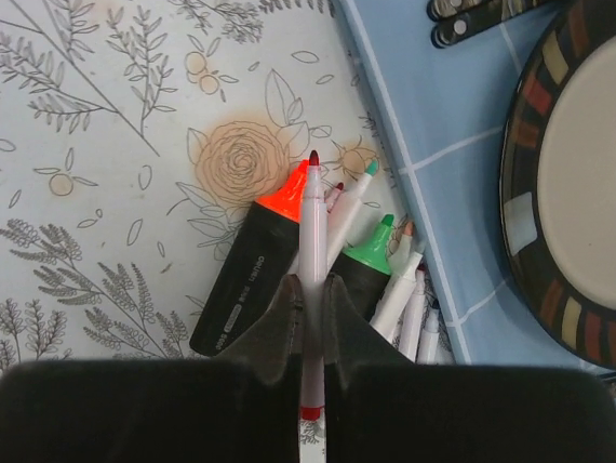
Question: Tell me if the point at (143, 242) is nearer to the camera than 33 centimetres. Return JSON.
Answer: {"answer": true}

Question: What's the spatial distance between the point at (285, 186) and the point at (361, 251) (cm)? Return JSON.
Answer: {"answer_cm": 4.7}

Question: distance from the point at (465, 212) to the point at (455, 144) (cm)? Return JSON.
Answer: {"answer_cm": 3.5}

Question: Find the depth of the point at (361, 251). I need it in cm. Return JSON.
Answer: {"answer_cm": 20.0}

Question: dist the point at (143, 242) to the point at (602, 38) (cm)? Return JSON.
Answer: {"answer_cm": 24.6}

